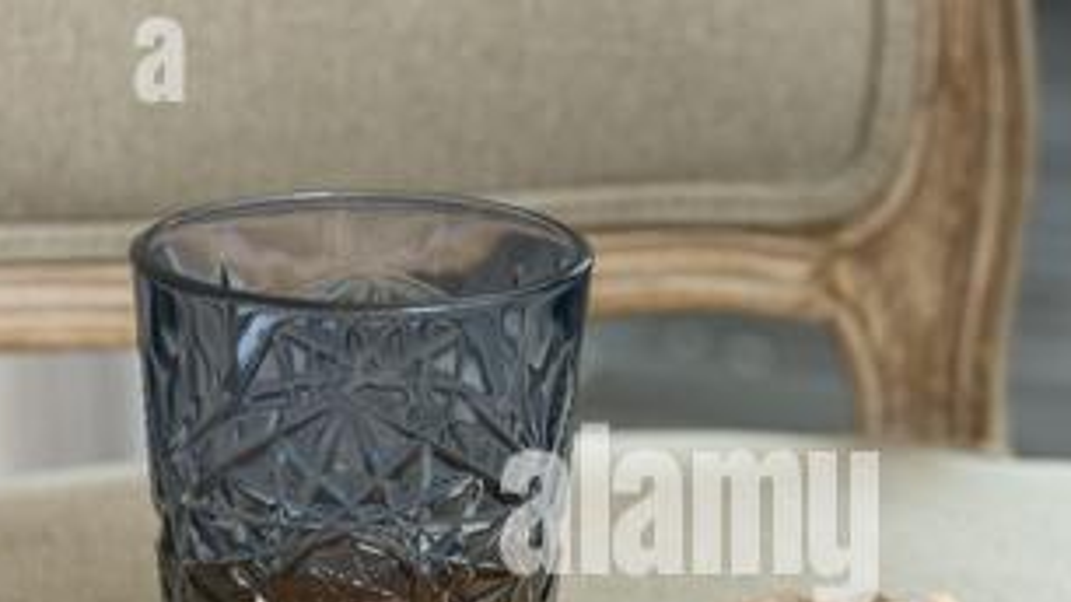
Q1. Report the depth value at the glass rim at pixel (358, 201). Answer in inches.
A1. about 27.4in

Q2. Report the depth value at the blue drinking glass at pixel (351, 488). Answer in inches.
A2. about 25.5in

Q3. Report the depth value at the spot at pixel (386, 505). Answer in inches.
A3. about 25.6in

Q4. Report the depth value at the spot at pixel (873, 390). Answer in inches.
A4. about 35.0in

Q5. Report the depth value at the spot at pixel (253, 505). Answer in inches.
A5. about 25.6in

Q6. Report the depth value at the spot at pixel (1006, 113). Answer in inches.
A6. about 34.1in

